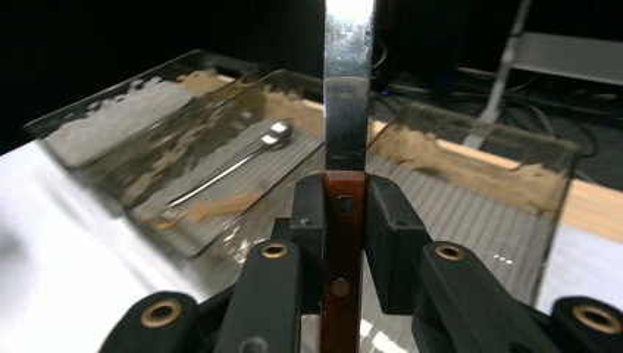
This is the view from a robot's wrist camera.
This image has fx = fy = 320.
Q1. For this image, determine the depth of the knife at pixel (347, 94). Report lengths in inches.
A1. 3.2 inches

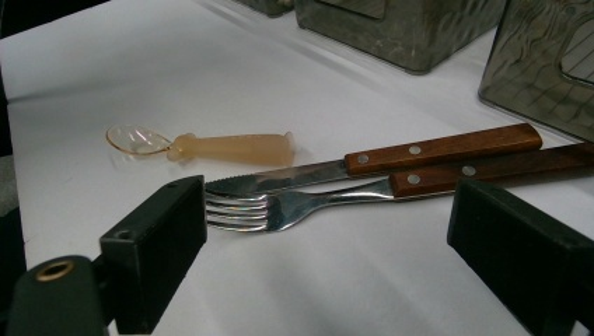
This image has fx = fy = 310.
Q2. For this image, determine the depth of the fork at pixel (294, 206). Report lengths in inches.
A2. 6.2 inches

